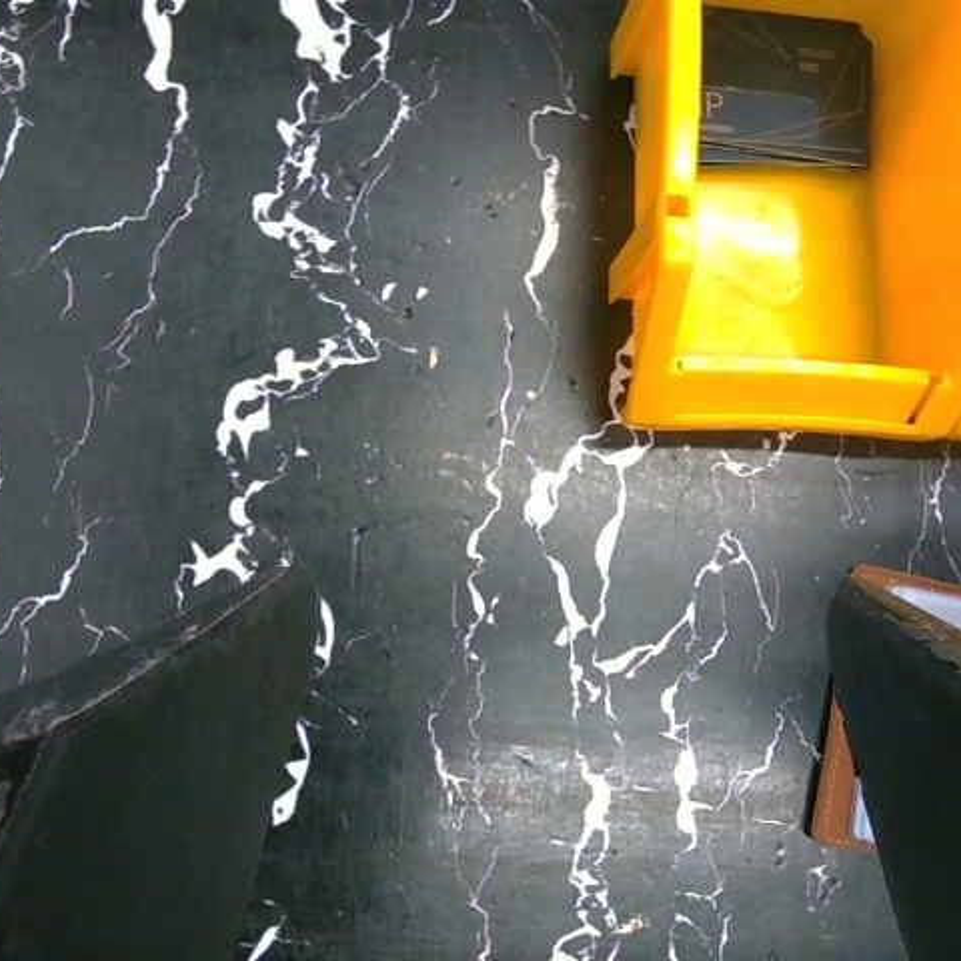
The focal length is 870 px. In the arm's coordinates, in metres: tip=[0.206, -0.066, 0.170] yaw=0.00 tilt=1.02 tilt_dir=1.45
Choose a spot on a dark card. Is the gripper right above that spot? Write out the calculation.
Dark card: pixel (785, 65)
Spot straight below the gripper: (481, 595)
Gap right in the image ≈ 0.111 m
Gap up in the image ≈ 0.204 m
Image right, in the arm's axes = (cos(yaw), sin(yaw)) = (cos(0.00), sin(0.00)) = (1.000, 0.000)
Image up, in the arm's axes = (-sin(yaw), cos(yaw)) = (0.000, 1.000)
Move = gap right × image right + gap up × image up = 0.111 × (1.000, 0.000) + 0.204 × (0.000, 1.000) = (0.111, 0.204) m
Goal = tip + move = (0.206, -0.066) + (0.111, 0.204) = (0.317, 0.138) m
Length of the move = √(0.111² + 0.204²) = 0.232 m
Lined up (within 0.02 m)? 0.232 ≥ 0.02, so no
